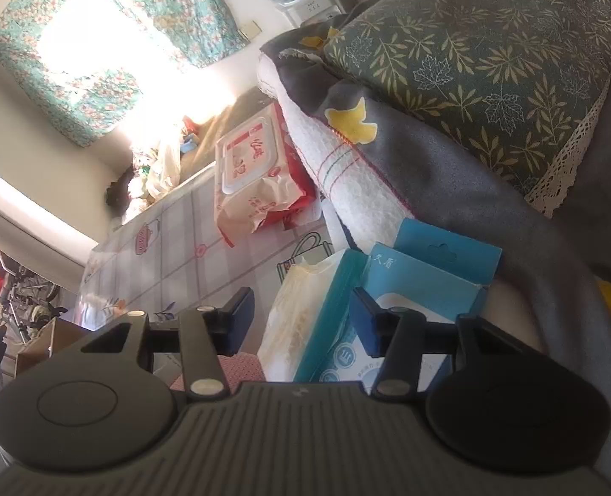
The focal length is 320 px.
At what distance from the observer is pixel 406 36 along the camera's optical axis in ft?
0.765

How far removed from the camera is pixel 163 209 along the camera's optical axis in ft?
1.739

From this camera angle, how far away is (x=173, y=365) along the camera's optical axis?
1.072 feet

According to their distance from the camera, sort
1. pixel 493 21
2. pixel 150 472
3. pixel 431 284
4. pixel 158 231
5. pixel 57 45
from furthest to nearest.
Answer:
pixel 57 45 → pixel 158 231 → pixel 493 21 → pixel 431 284 → pixel 150 472

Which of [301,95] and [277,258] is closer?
[301,95]

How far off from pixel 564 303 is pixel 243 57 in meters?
1.733

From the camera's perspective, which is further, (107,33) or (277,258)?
(107,33)

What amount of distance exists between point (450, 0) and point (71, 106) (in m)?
1.900

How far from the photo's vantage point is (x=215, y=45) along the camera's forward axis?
1334mm

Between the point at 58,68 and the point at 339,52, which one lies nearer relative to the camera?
the point at 339,52

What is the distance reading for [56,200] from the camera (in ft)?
4.257

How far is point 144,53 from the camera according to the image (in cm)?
125.7

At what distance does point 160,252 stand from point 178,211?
75 mm

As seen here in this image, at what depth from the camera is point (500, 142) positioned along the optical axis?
0.198 meters

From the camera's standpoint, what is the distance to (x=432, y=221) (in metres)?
0.182

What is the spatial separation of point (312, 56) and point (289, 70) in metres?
0.038

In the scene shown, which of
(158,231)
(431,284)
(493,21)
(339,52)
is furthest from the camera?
(158,231)

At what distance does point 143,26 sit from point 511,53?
1655 millimetres

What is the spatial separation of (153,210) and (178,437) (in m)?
0.576

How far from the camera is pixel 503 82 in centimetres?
18.8

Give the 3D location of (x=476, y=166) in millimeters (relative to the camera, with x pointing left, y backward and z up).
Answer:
(-110, -179, 50)

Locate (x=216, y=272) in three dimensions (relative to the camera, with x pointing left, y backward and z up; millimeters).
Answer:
(110, -384, -31)

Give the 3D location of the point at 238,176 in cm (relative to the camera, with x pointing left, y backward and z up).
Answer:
(7.5, -34.8, 8.1)
